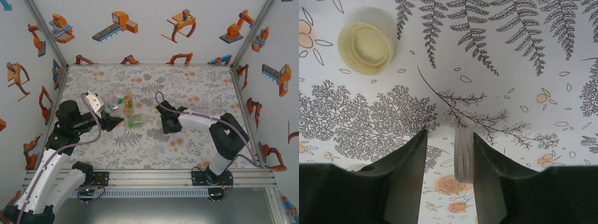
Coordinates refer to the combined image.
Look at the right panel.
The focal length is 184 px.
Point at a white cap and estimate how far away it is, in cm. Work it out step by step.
Location: (463, 156)
Edge pixels: (464, 128), (464, 182)
Apparent span = 182 - 128 = 54 px
Actual span ≈ 4.0 cm
Distance from the camera = focal length · actual span / apparent span = 184 · 4.0 / 54 = 13.6 cm
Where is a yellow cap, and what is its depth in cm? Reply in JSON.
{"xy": [366, 48], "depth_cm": 11.5}
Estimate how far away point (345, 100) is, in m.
0.134
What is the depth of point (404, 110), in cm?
13.9
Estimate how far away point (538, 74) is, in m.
0.126
